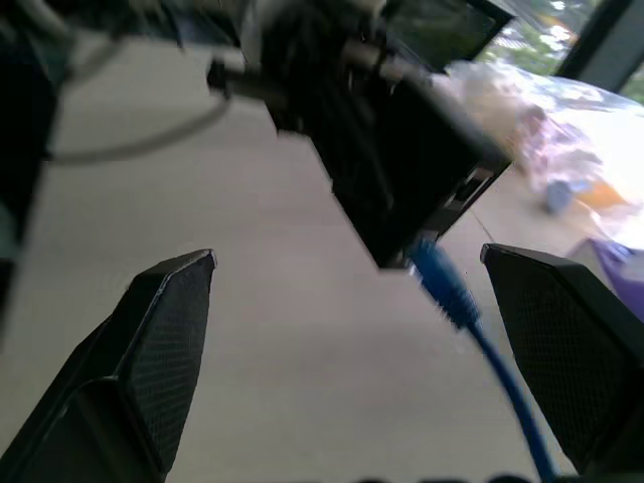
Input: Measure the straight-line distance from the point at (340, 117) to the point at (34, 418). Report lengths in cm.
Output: Approx. 12.2 cm.
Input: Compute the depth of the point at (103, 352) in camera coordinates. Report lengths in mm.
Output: Approx. 60 mm.
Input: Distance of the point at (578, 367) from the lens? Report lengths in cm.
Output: Approx. 6.8 cm.
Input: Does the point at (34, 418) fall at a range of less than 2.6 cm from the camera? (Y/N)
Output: N.
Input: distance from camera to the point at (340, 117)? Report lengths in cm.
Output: Approx. 14.2 cm.
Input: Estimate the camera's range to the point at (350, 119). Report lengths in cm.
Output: Approx. 14.1 cm.
